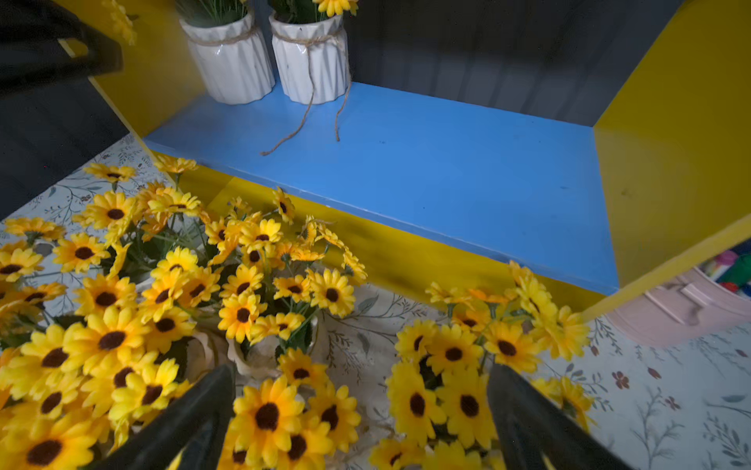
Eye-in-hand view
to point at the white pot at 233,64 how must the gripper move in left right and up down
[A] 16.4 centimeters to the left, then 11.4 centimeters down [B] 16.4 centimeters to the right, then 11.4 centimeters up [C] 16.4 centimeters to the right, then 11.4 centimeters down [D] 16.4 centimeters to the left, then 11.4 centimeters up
[D] 16.4 centimeters to the left, then 11.4 centimeters up
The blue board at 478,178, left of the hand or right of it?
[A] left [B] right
[B] right
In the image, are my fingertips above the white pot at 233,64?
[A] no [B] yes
[A] no
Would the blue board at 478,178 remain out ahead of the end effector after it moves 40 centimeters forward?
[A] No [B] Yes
[A] No
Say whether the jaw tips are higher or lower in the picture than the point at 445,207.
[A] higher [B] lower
[B] lower
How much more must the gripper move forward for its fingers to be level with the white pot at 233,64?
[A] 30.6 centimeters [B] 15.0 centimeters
[A] 30.6 centimeters
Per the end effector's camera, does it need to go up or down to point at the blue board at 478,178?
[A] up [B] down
[A] up
